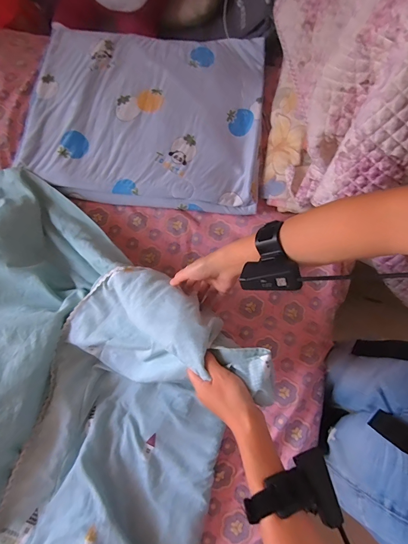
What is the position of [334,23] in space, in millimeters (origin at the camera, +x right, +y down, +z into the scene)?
(269, -512, 694)

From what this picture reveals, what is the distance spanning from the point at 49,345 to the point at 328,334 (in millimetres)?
613

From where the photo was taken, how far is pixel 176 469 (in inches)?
26.43

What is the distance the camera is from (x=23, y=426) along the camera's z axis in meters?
0.66

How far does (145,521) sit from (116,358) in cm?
31.7

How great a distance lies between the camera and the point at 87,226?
774 millimetres

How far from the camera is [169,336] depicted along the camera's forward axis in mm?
466

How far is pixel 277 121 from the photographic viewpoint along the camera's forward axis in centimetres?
83.0

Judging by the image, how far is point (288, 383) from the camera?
0.73m

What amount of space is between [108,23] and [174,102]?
463 mm

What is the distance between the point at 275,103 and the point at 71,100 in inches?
20.85

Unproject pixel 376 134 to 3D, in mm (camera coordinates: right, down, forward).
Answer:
(266, -212, 518)

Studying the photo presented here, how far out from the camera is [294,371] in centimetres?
74.0

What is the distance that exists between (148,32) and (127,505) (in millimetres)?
1312

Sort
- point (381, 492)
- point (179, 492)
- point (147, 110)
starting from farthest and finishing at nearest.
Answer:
1. point (147, 110)
2. point (179, 492)
3. point (381, 492)

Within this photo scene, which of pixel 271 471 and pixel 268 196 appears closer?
pixel 271 471

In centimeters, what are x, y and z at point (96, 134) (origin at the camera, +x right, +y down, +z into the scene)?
(-27.7, -35.5, 86.7)

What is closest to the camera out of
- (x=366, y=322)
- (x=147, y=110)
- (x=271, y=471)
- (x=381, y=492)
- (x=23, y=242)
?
(x=271, y=471)

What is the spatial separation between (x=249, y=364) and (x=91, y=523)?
1.572 feet

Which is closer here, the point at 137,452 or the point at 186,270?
the point at 186,270

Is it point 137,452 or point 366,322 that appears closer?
point 137,452

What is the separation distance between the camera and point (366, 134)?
526mm

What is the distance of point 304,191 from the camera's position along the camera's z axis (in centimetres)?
76.3
